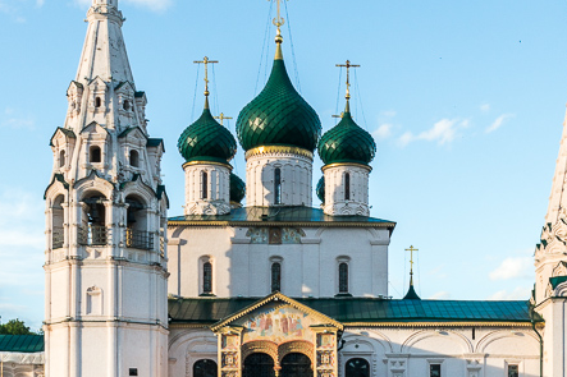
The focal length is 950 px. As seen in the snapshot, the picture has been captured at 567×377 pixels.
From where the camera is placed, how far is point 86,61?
42291mm

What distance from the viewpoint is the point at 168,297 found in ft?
148

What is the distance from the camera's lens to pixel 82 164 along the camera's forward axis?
134 ft

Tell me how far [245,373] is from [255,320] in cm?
237

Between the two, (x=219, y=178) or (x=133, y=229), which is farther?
(x=219, y=178)

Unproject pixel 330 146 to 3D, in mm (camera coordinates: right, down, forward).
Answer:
(2477, -2135, 49497)

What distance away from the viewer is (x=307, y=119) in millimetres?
49448

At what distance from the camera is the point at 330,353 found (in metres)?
39.9

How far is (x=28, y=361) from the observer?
43036 millimetres

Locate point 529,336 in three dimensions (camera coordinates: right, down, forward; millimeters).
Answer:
(11335, 6815, 42703)

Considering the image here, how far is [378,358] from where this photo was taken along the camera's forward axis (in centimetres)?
4279

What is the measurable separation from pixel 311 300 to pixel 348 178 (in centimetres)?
699

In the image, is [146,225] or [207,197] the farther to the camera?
[207,197]

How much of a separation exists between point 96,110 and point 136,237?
563cm

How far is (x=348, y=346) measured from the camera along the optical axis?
42885 millimetres

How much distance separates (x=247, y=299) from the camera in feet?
150

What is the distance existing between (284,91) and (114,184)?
12616 millimetres

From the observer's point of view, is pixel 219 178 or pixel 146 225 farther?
pixel 219 178

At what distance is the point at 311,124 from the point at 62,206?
47.0 ft

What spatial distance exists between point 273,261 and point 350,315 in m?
5.23

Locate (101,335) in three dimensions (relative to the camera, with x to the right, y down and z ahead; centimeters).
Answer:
(-746, 608, 3924)
